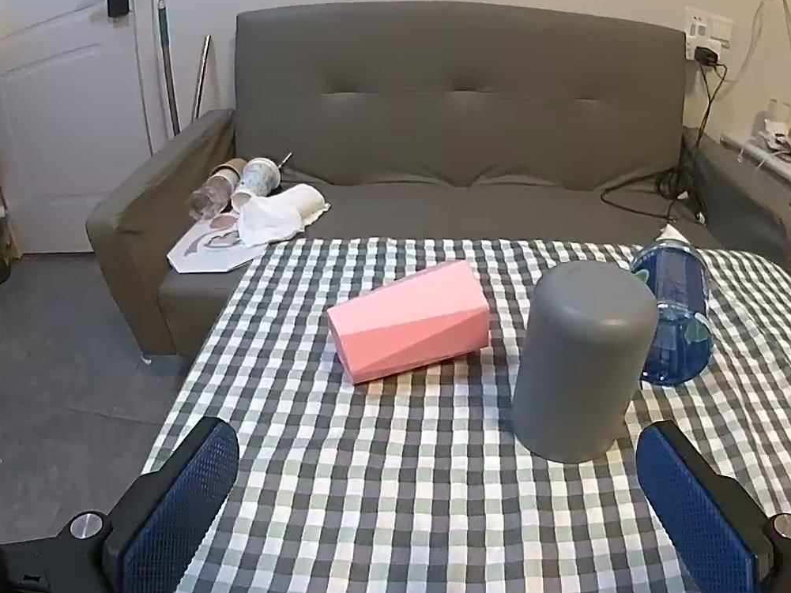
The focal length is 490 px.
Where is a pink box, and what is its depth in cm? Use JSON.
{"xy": [430, 316], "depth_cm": 30.1}
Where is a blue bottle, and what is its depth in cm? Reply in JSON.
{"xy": [672, 269], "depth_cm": 32.8}
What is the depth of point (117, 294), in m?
0.78
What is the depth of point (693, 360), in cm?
29.6
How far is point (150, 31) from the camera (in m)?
1.07
